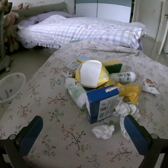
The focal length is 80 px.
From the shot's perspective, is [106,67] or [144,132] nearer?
[144,132]

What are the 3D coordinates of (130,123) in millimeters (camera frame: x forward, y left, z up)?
(79, -52, -45)

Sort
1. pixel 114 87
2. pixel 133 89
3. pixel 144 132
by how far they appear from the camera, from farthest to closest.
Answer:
pixel 133 89, pixel 114 87, pixel 144 132

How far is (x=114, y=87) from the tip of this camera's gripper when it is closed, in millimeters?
74

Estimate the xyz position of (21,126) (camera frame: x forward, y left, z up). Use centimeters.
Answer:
(15.4, 16.0, -10.8)

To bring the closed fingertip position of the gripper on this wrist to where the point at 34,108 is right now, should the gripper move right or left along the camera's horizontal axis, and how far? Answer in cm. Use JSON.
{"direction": "left", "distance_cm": 13.2}

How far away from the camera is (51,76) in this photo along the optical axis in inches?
12.04

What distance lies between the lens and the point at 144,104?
211 mm

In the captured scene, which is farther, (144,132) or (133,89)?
(133,89)

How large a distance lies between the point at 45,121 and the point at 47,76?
0.591 feet

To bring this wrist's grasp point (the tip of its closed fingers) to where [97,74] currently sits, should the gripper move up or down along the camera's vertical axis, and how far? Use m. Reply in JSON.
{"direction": "up", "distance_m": 0.064}

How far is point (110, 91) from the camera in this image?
155 mm

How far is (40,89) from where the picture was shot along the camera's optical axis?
24.9 cm

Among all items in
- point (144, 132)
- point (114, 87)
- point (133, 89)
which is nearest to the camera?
point (144, 132)

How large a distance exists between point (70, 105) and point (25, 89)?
0.585 ft

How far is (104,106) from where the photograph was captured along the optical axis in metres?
0.16

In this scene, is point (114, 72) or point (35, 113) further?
point (114, 72)

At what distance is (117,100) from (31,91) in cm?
25.2

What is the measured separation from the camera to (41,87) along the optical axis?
255 millimetres

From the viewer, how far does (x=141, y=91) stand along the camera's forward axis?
25.4cm

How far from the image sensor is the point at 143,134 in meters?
0.05

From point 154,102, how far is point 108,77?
18.7 cm

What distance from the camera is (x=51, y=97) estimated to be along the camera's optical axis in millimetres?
224

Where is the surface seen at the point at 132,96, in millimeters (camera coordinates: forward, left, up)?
(201, -129, -32)

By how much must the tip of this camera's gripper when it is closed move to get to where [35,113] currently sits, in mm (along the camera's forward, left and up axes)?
(52, 121, -35)

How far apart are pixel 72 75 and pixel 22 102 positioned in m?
0.19

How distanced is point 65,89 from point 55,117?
0.09 meters
